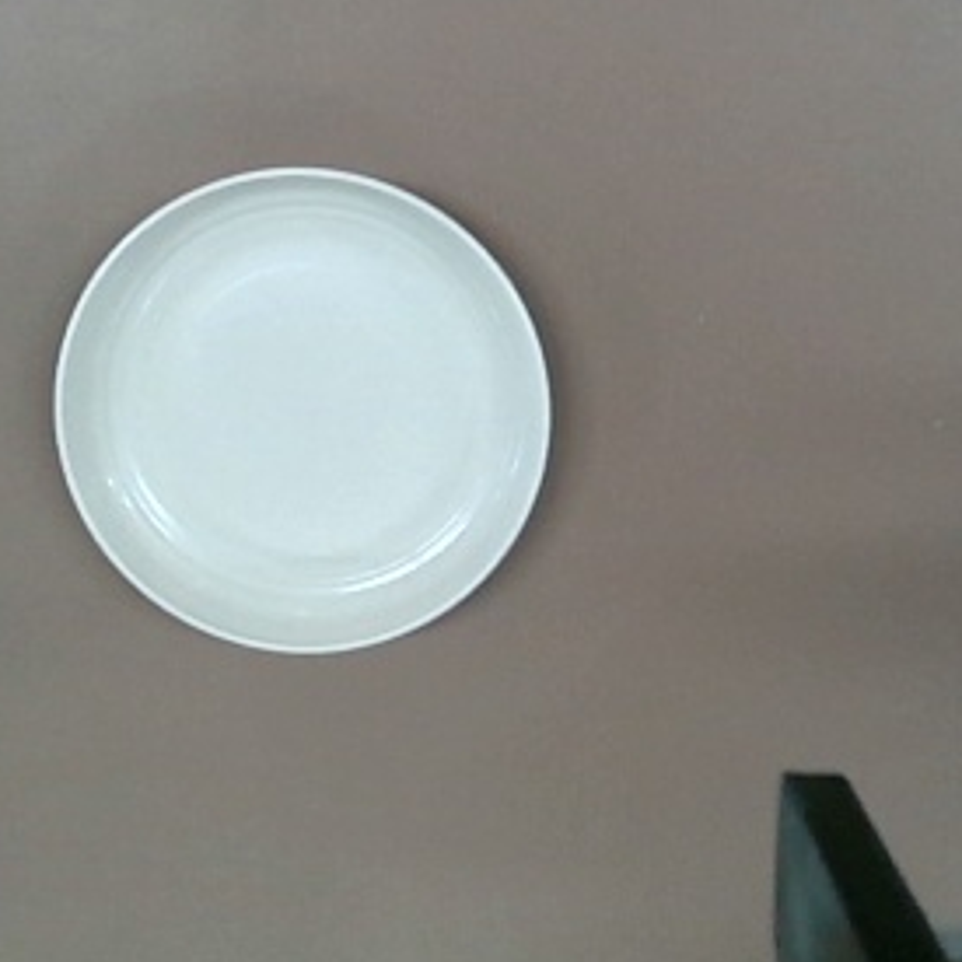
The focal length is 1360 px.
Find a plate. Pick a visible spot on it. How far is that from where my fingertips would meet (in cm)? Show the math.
Where the fingertips would meet: pixel (391, 802), depth ≈ 16.4 cm
Plate: pixel (306, 390), depth ≈ 55.9 cm
Forward = object depth − fingertip depth = 55.9 − 16.4 = 39.5 cm
Right of the fingertips ≈ -6.1 cm
Down from the fingertips ≈ -2.7 cm
Total distance = √(forward² + right² + down²) = √(39.5² + (-6.1)² + (-2.7)²) = 40.1 cm
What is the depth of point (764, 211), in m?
0.55
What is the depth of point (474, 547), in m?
0.55
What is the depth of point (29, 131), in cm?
55.1
